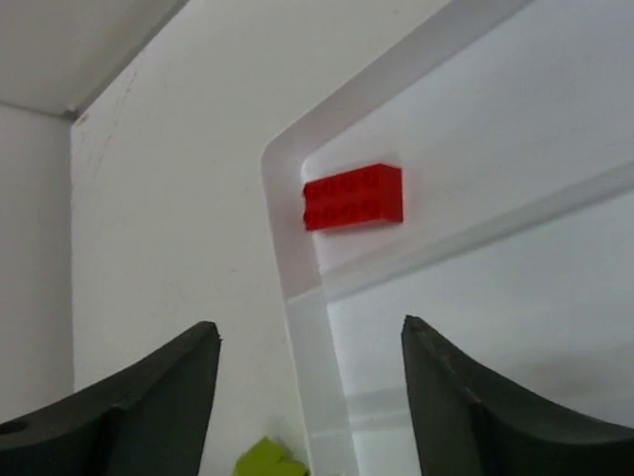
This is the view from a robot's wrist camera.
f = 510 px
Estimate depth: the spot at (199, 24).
Maybe 0.475 metres.
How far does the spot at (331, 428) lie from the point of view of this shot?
Looks like 0.292 metres.
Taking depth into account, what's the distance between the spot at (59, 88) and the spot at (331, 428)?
Looks like 0.607 metres.
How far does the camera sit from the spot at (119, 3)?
That's 0.520 metres.
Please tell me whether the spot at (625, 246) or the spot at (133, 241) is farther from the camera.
I'd go with the spot at (133, 241).
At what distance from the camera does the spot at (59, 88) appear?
It's roughly 0.680 metres from the lens.
